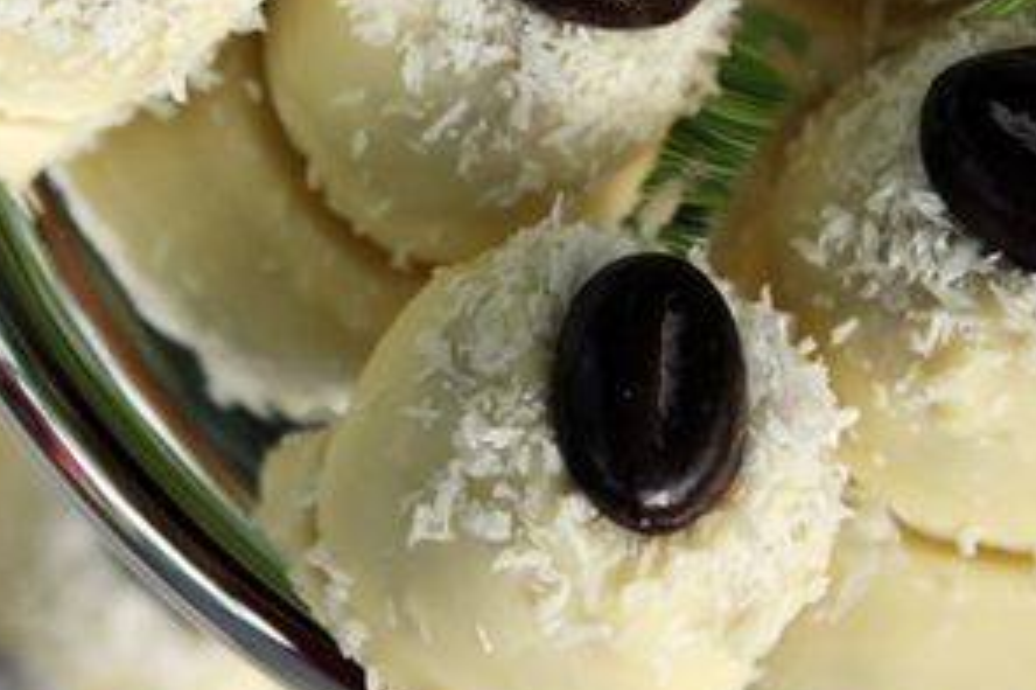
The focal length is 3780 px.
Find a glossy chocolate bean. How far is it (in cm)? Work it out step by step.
Location: (649, 394)
Edges: (645, 257), (656, 530)
Apparent span = √((656 − 645)² + (530 − 257)²) = 273 px
Real span ≈ 1.7 cm
Depth = focal length × real span ÷ apparent span = 3780 × 1.7 ÷ 273 = 23.5 cm
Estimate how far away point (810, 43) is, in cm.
28.2
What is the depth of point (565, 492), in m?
0.24
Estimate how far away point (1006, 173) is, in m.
0.25
